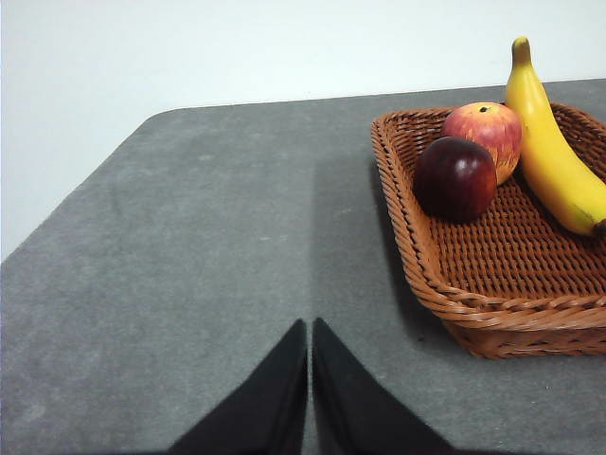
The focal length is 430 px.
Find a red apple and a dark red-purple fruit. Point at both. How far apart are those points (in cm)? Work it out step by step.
Red apple: pixel (490, 125), depth ≈ 35.7 cm
Dark red-purple fruit: pixel (455, 172), depth ≈ 32.1 cm
Difference across the image ≈ 6.0 cm
Depth difference = 35.7 - 32.1 = 3.6 cm
Straight-line distance = √(difference across the image² + depth difference²) = √(6.0² + 3.6²) = 7.0 cm
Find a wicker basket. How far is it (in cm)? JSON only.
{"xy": [514, 284], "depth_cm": 28.1}
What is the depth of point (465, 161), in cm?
32.1
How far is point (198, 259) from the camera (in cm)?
35.2
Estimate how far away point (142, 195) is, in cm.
45.6
